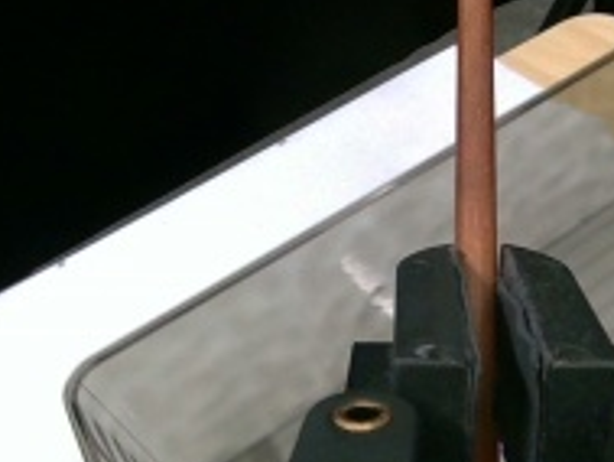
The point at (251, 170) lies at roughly 373 millimeters from the camera.
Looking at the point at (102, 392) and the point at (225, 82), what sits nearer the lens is the point at (102, 392).
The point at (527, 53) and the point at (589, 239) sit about 166 millimeters from each other.
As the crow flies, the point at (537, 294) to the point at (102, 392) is 157 millimeters.
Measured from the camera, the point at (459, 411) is 73 millimeters away.
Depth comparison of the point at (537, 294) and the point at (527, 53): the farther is the point at (527, 53).
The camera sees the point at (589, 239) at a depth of 278 millimeters.
